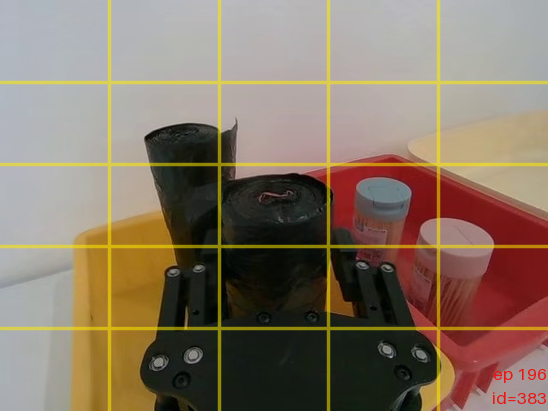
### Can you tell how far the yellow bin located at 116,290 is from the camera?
Roughly 0.31 m

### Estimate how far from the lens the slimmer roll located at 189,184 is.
Roughly 0.20 m

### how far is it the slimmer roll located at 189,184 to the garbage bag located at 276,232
Roughly 0.08 m

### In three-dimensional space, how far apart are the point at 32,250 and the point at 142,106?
Roughly 0.18 m

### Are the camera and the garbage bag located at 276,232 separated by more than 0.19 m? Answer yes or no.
No

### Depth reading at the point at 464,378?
Roughly 0.19 m

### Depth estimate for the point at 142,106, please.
Roughly 0.31 m

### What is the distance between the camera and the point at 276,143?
Roughly 0.38 m

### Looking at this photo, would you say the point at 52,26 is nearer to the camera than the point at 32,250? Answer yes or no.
Yes

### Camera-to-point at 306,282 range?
Roughly 0.15 m

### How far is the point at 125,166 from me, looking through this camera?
Roughly 0.33 m

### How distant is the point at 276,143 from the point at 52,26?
Roughly 0.22 m

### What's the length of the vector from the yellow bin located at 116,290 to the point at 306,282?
Roughly 0.22 m

